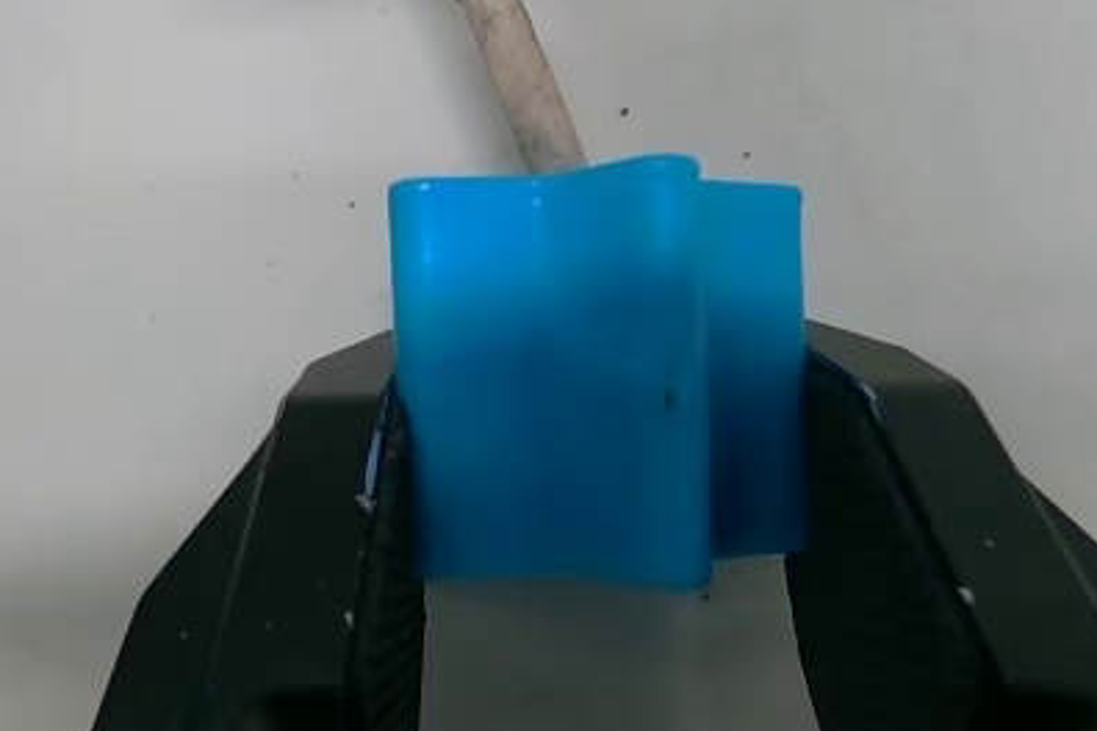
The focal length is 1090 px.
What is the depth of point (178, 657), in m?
0.063
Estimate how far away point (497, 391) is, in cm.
8.1
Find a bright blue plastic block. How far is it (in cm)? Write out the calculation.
Pixel: (594, 319)
Opposite edges: (594, 169), (604, 581)
Span in the image = sqrt((604 - 594)**2 + (581 - 169)**2) = 412 px
Real span ~ 3.0 cm
Distance from the camera = focal length * real span / span in the image = 1090 * 3.0 / 412 = 7.9 cm
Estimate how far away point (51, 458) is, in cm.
10.0
